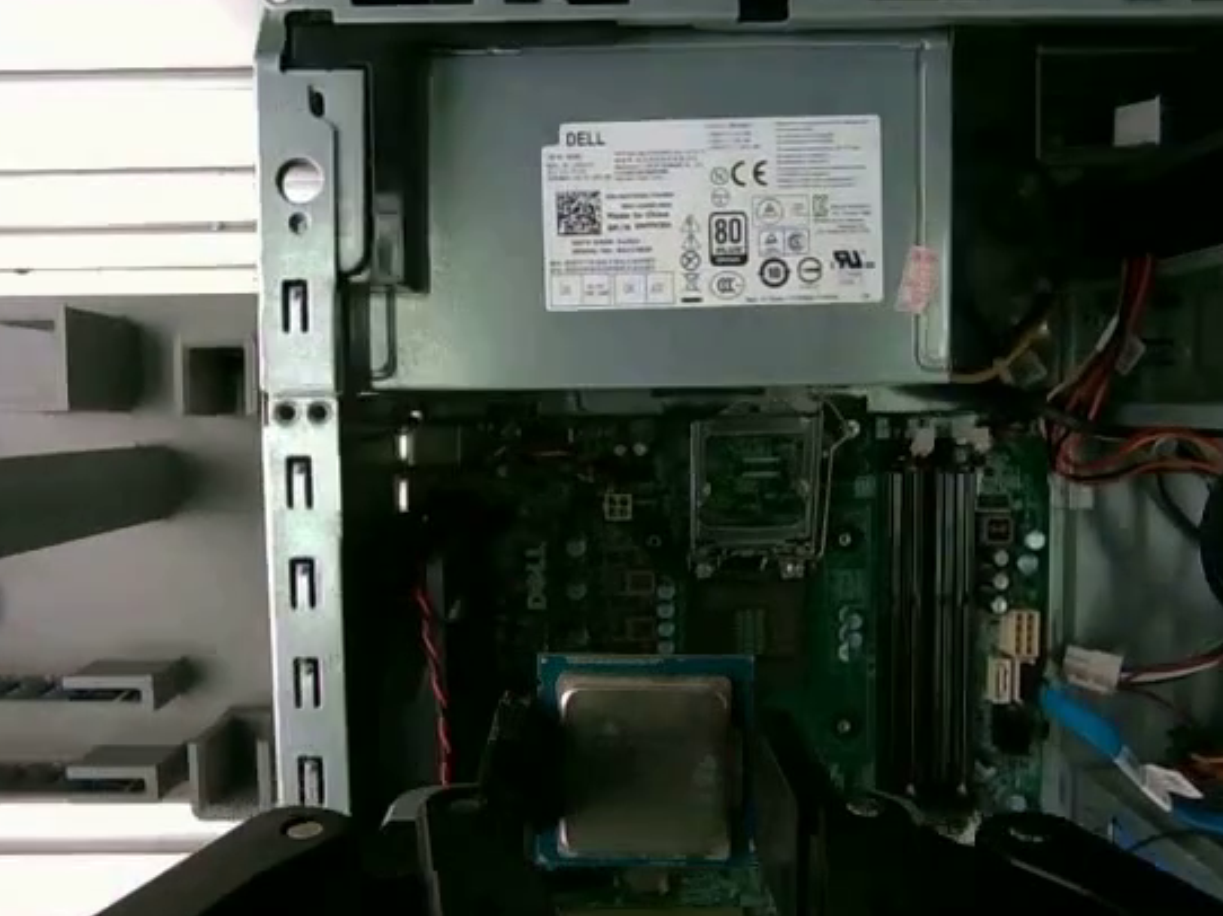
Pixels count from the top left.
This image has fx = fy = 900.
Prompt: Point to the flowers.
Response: I can't spot any flowers.

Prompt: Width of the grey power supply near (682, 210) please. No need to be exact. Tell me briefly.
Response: 79 mm

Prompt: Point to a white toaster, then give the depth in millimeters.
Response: I can't find the white toaster in this picture.

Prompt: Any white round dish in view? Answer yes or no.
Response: no

